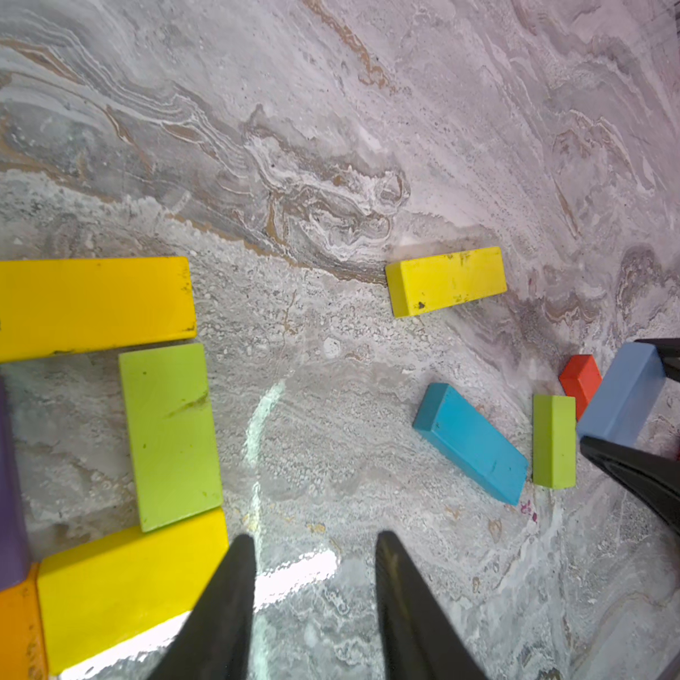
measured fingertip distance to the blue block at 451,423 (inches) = 5.6
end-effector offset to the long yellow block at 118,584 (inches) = left 2.6, then down 1.6, then forward 0.7
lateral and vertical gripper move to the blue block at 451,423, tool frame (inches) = right 3.0, then down 2.0
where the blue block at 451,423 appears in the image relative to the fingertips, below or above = above
